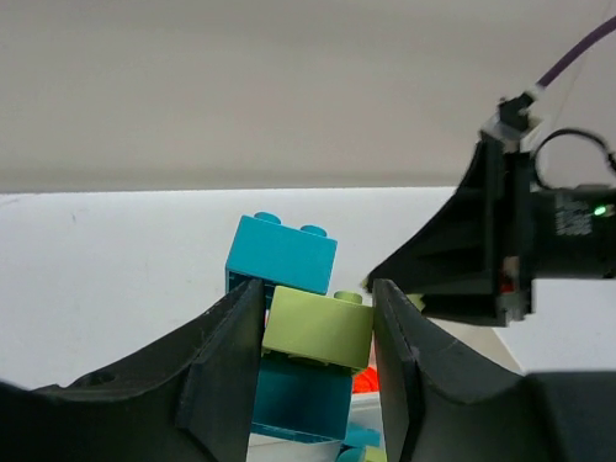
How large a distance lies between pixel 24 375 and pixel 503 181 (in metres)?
0.425

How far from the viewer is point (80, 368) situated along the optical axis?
44.8 centimetres

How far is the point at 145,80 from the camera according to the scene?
65.1 cm

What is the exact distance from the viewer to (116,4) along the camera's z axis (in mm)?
590

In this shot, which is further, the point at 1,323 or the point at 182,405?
the point at 1,323

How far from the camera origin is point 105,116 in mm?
663

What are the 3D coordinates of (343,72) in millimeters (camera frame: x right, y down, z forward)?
(53, -238, 723)

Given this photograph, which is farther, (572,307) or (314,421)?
(572,307)

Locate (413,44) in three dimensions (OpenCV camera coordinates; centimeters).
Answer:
(16.2, -28.5, 72.9)

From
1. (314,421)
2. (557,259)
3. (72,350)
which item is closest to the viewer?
(314,421)

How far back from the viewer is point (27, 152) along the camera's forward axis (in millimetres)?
662

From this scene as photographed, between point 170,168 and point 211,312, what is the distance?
656 mm

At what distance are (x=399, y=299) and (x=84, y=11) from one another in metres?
0.611

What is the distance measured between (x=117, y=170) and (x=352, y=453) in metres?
0.526

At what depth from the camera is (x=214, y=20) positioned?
0.631 metres

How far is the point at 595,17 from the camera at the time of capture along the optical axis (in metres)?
0.792

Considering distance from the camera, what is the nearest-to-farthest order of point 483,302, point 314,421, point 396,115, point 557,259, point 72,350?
point 314,421
point 557,259
point 483,302
point 72,350
point 396,115

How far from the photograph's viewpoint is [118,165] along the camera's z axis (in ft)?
2.326

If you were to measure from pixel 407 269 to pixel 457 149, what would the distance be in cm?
63.7

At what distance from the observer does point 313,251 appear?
6.04 inches

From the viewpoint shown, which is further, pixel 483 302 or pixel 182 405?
pixel 483 302

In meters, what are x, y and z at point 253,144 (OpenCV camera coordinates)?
(-0.083, -0.132, 0.751)

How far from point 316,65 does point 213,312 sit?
648 mm
